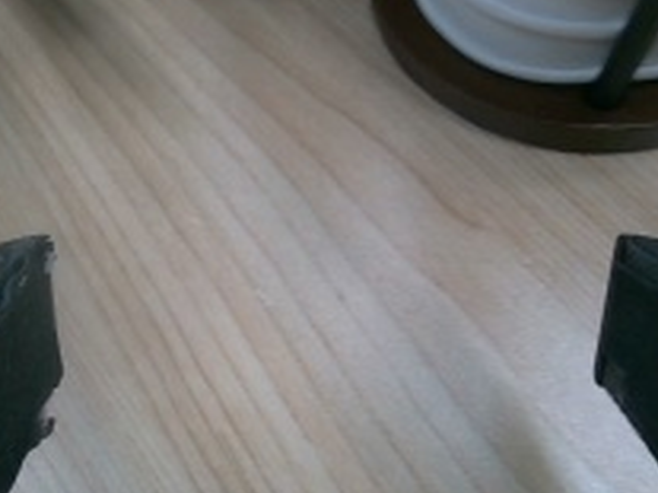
- Give the depth of the spot at column 39, row 17 relative to the camera. Use m.
- The camera sees the spot at column 39, row 17 at a depth of 0.199 metres.
- Give the depth of the spot at column 7, row 392 relative to the camera. Use m.
- The camera sees the spot at column 7, row 392 at a depth of 0.077 metres.
- Give the depth of the spot at column 573, row 322 relative to the camera. Use m.
- The camera sees the spot at column 573, row 322 at a depth of 0.148 metres.
- Give the depth of the spot at column 462, row 259 relative to the camera. Use m.
- The camera sees the spot at column 462, row 259 at a depth of 0.156 metres.
- Give the depth of the spot at column 90, row 440 relative to the camera. Use m.
- The camera sees the spot at column 90, row 440 at a depth of 0.149 metres.
